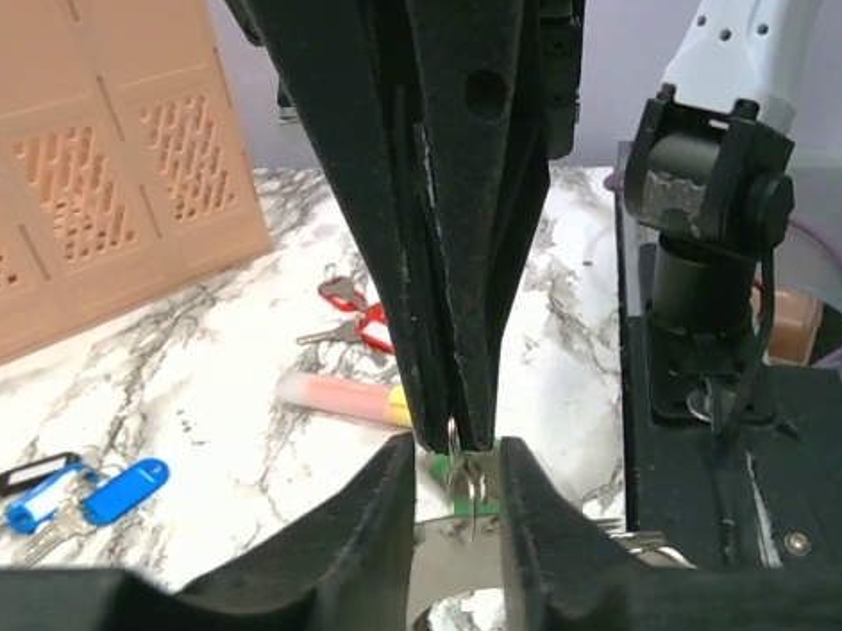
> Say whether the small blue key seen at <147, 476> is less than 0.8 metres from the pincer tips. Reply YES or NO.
YES.
